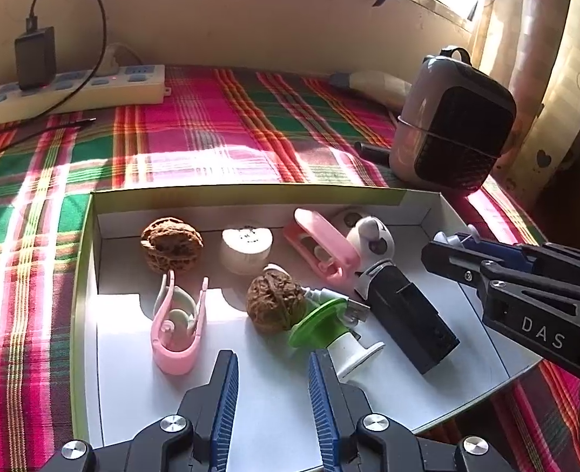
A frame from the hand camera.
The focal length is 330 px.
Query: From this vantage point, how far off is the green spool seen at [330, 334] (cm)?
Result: I'd say 14.1 centimetres.
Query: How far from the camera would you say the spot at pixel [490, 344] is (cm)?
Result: About 19.1 centimetres.
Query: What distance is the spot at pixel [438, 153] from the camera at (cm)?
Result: Maybe 27.8 centimetres.
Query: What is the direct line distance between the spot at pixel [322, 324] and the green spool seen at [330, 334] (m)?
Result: They're about 0.006 metres apart.
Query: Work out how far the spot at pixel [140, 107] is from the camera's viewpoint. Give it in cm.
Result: That's 30.4 centimetres.
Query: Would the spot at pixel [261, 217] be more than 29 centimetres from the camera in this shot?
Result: No.
